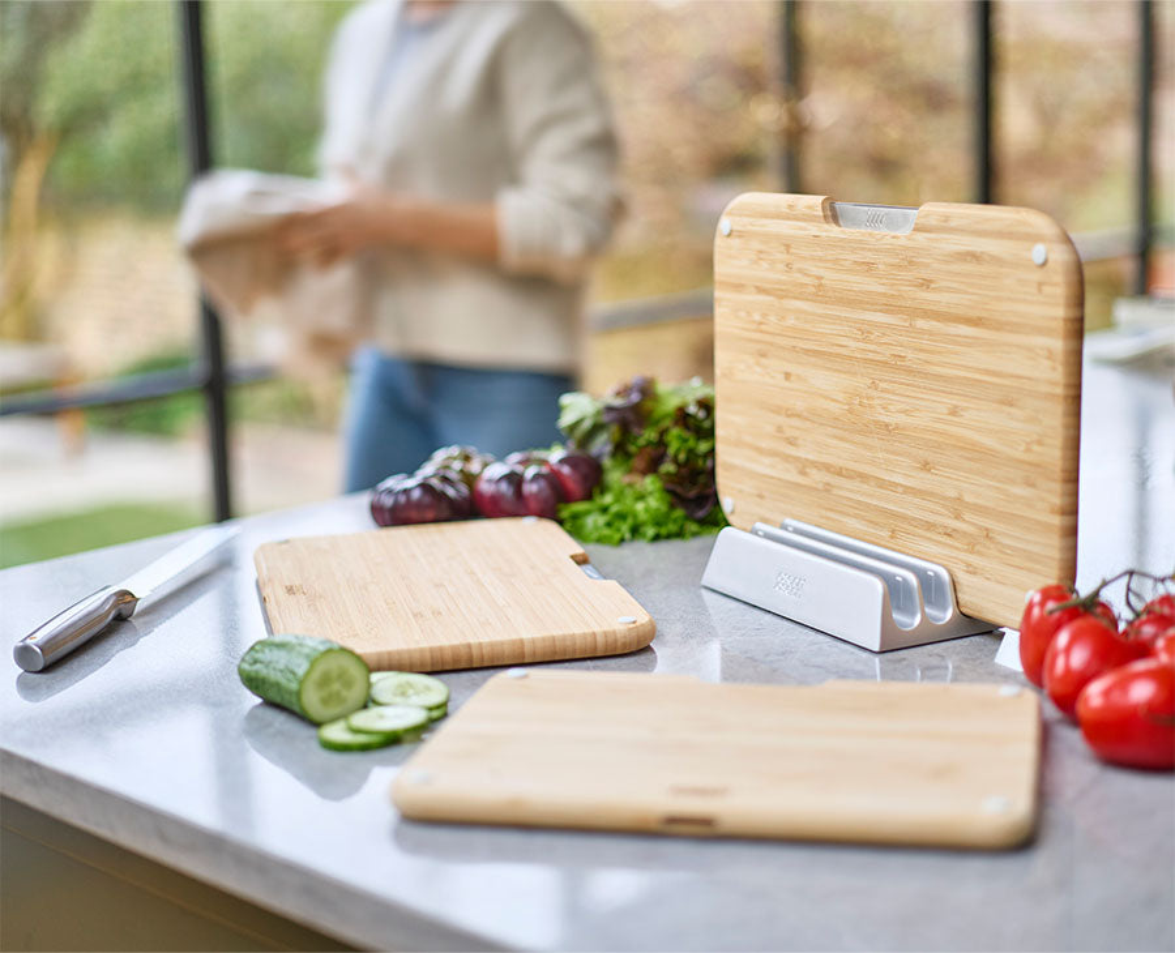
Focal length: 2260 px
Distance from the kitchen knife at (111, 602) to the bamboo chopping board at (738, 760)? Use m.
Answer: 0.537 metres
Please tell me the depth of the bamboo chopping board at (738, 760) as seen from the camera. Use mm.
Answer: 1320 millimetres
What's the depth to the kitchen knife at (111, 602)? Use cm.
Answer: 163.2 centimetres
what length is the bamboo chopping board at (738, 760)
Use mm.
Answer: 362 millimetres
